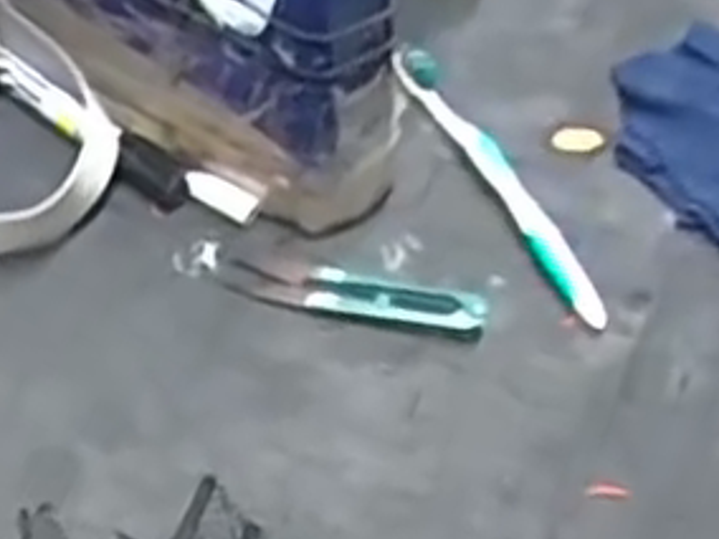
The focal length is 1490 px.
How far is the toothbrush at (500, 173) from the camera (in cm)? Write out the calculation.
Edge pixels: (396, 50), (607, 326)
True size across the view ~ 14.9 cm
Size in pixels = sqrt((607 - 396)**2 + (326 - 50)**2) = 347 px
Distance = focal length * true size / size in pixels = 1490 * 14.9 / 347 = 64.0 cm
